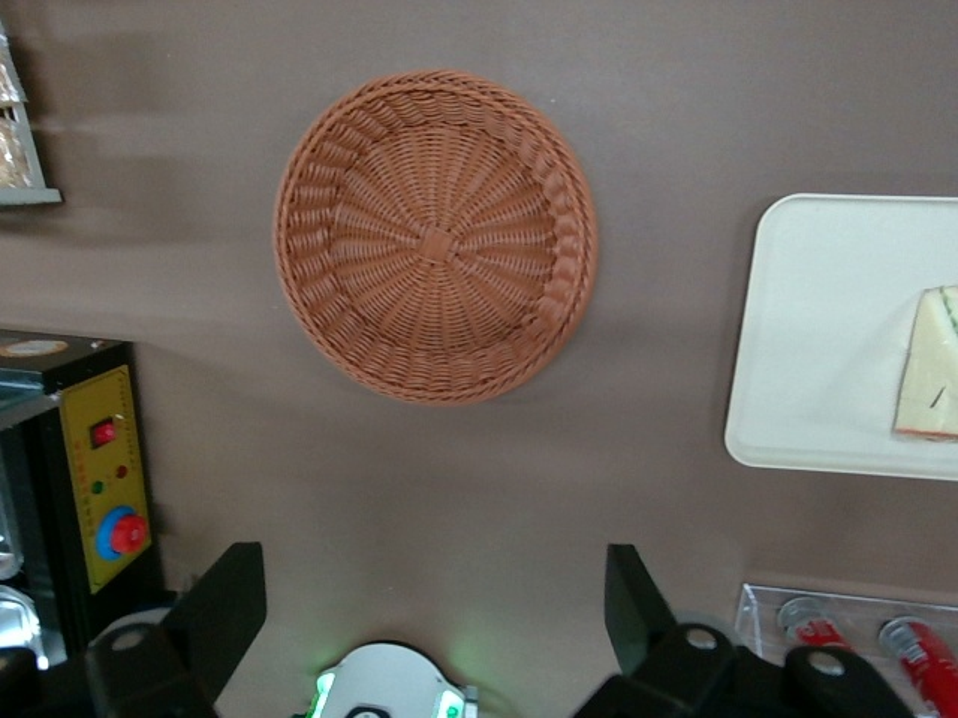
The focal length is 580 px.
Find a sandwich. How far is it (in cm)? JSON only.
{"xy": [931, 367], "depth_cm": 54.2}
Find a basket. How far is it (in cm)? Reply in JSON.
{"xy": [436, 241], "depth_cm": 55.7}
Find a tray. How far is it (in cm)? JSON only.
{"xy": [824, 344], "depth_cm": 54.8}
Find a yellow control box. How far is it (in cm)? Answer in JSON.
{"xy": [98, 495], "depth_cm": 60.3}
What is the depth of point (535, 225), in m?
0.538
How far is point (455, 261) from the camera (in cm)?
56.0
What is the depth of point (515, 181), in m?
0.529
